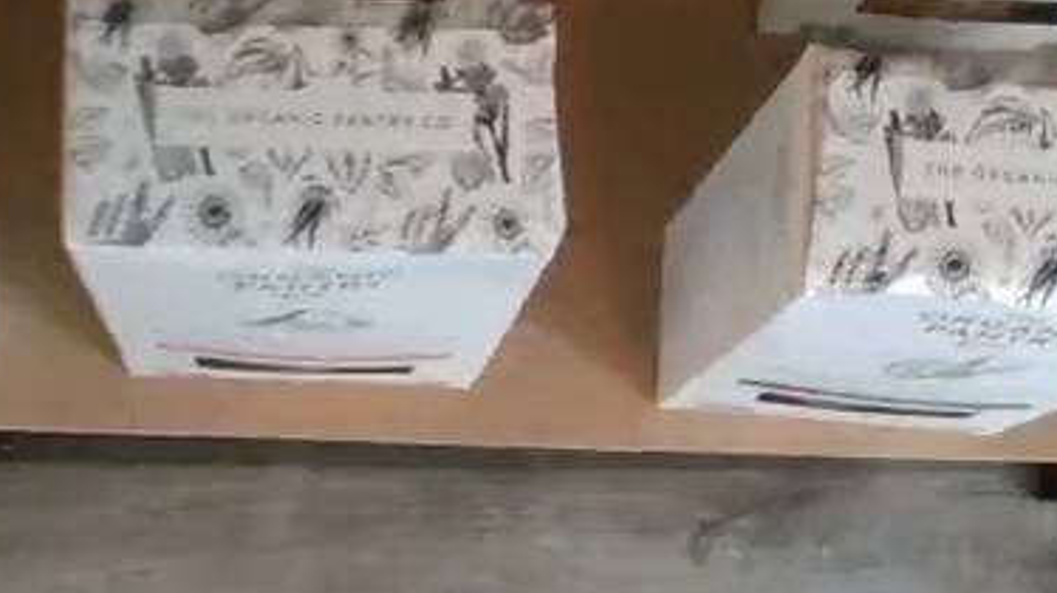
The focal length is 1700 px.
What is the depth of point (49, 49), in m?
0.603
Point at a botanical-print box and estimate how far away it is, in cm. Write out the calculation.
Pixel: (317, 187)
Endpoints: (66, 179), (563, 196)
Size in pixels = √((563 − 66)² + (196 − 179)²) = 497 px
True size ≈ 12.0 cm
Depth = focal length × true size ÷ size in pixels = 1700 × 12.0 ÷ 497 = 41.0 cm
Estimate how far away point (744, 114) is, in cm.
61.3
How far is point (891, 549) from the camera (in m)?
0.670
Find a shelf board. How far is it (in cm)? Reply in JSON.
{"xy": [668, 66], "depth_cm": 61.3}
